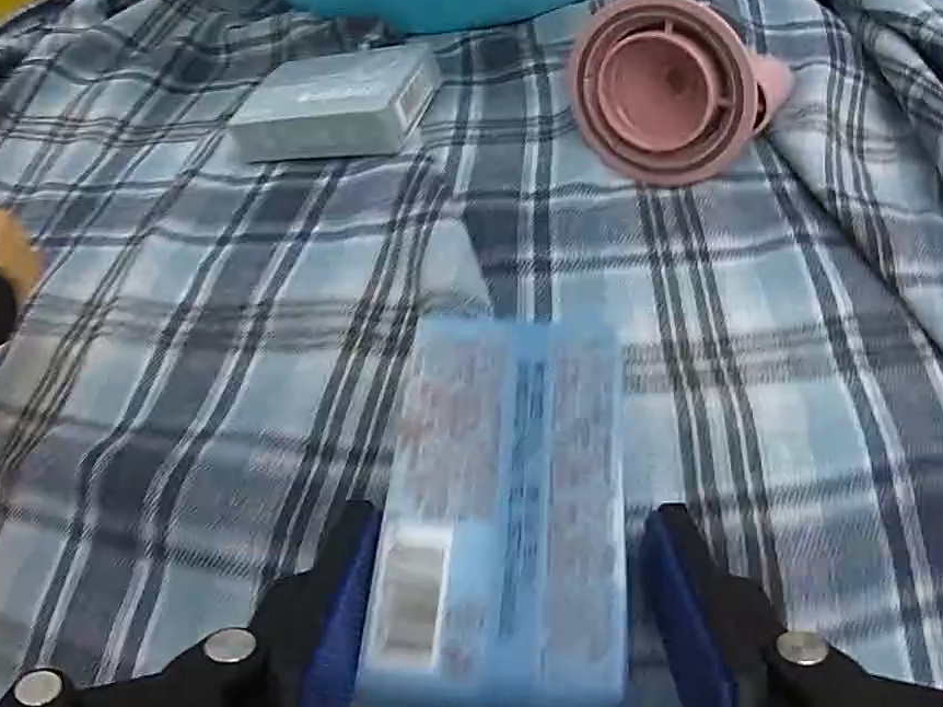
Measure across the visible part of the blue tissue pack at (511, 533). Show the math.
Physical size ≈ 3.9 cm
Edges: (381, 529), (623, 538)
Apparent size = √((623 − 381)² + (538 − 529)²) = 242 px
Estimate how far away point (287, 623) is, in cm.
8.2
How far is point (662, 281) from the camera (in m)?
0.171
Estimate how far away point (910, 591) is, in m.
0.112
